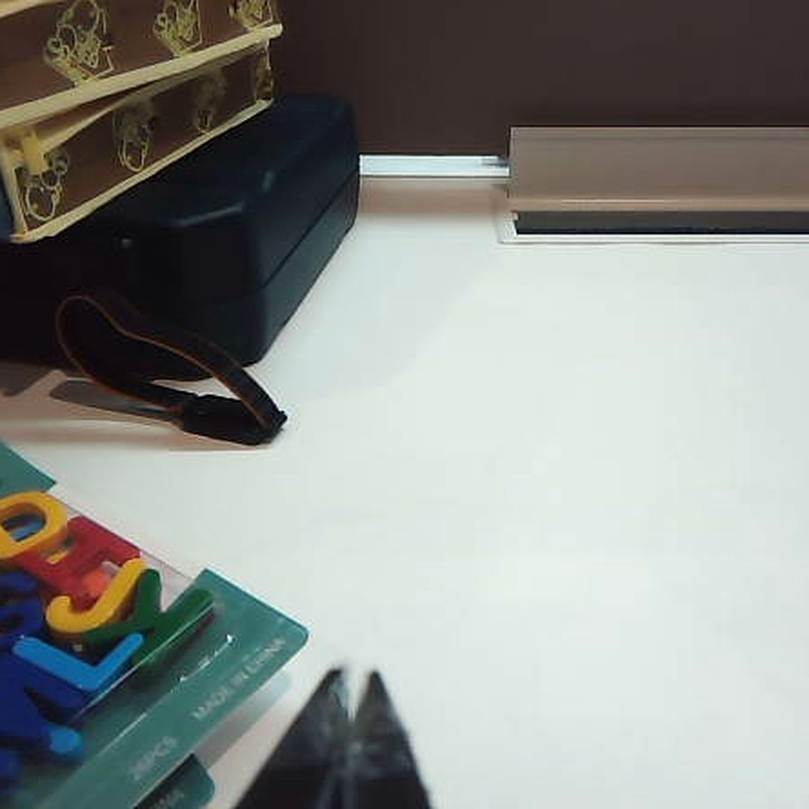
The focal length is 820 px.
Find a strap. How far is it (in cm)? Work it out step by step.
Pixel: (102, 328)
Edge pixels: (59, 311), (278, 430)
Size in the image = √((278 - 59)² + (430 - 311)²) = 249 px
True size ≈ 12.0 cm
Distance = focal length × true size / size in the image = 820 × 12.0 / 249 = 39.5 cm
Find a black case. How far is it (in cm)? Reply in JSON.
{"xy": [217, 246], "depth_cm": 40.6}
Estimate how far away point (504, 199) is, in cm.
68.3
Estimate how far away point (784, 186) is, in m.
0.68
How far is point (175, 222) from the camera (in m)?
0.39
